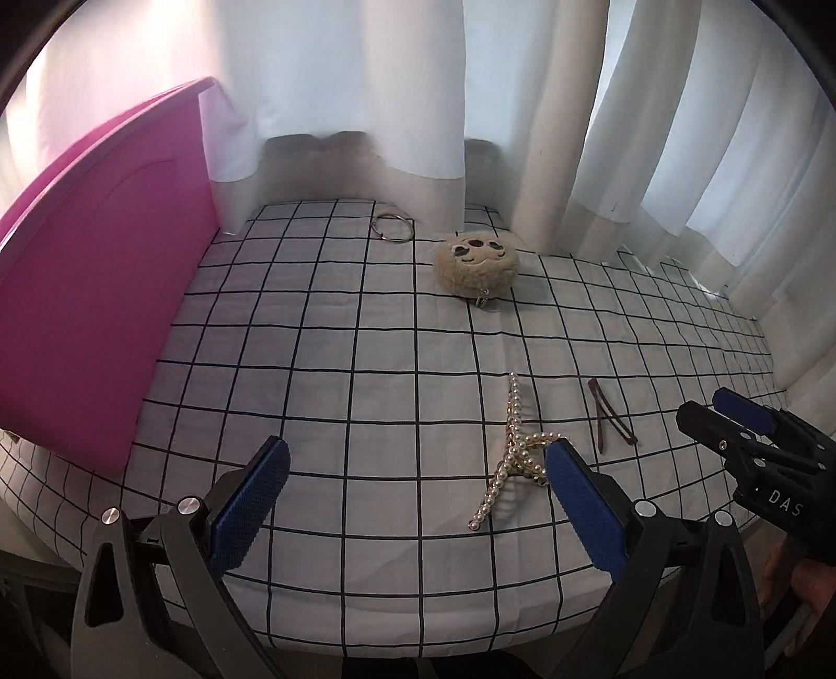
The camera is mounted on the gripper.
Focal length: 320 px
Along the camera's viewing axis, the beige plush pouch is 25.4 cm out.
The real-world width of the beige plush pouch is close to 7.3 cm.
